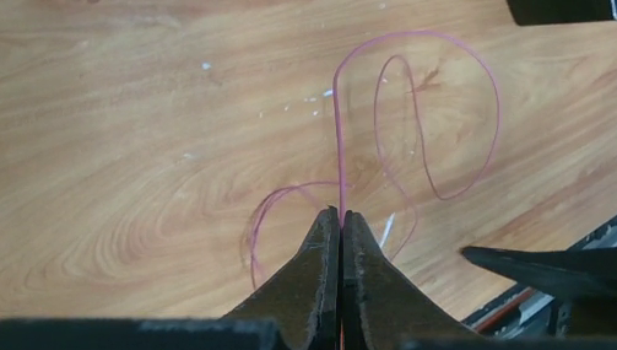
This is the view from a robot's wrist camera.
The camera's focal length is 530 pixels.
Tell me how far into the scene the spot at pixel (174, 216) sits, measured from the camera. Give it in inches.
approx. 9.5 in
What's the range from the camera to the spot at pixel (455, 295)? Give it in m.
approx. 0.400 m
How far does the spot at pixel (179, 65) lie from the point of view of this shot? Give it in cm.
approx. 22.2 cm
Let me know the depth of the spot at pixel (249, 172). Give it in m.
approx. 0.258 m
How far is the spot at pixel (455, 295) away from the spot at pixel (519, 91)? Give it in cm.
approx. 16.0 cm
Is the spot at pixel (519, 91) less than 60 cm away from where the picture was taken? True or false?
true
